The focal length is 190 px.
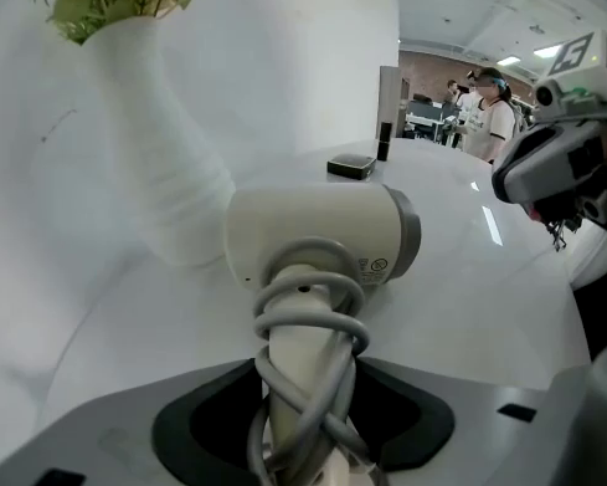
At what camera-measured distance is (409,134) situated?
1493 millimetres

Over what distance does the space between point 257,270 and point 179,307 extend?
0.097m

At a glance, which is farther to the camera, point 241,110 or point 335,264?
point 241,110

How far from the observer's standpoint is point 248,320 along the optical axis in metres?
0.127

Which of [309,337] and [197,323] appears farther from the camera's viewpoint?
[197,323]

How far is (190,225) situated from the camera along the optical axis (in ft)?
0.446

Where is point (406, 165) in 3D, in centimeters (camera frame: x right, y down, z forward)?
(19.7, -15.2, 33.3)

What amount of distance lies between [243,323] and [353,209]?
10.7 cm

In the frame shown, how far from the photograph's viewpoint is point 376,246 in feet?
0.325

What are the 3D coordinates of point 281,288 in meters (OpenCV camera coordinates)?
(-0.011, 0.022, 0.088)

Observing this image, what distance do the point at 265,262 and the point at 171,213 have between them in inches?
3.40

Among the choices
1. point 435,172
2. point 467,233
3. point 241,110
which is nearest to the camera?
point 467,233

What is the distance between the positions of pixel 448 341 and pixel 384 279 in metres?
0.073

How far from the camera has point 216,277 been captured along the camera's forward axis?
6.17 inches

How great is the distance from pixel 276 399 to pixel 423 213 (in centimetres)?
24.8

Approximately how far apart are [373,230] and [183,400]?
11.0cm

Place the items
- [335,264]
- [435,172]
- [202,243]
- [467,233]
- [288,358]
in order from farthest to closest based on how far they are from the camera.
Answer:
[435,172] → [467,233] → [202,243] → [335,264] → [288,358]

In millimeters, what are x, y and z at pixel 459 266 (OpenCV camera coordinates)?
(152, 19, 153)

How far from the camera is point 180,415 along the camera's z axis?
33 millimetres

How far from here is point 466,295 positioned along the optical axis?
0.427 feet

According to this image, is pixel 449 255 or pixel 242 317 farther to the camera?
pixel 449 255

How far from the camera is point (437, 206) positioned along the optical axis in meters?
0.228

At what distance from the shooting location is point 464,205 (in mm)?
233
